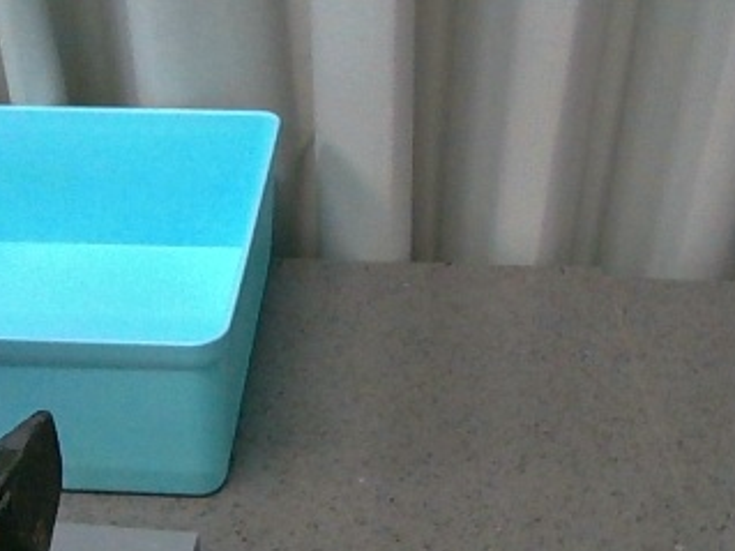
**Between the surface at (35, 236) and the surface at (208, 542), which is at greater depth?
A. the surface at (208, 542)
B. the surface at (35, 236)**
B

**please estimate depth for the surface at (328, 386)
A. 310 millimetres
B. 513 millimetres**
B

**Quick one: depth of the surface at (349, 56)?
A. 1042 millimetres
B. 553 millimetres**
B

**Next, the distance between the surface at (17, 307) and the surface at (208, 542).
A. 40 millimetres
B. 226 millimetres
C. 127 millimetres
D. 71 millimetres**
B

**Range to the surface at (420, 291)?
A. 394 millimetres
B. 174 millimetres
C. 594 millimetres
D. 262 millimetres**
C

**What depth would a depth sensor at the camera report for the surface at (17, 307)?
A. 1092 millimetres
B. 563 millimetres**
B

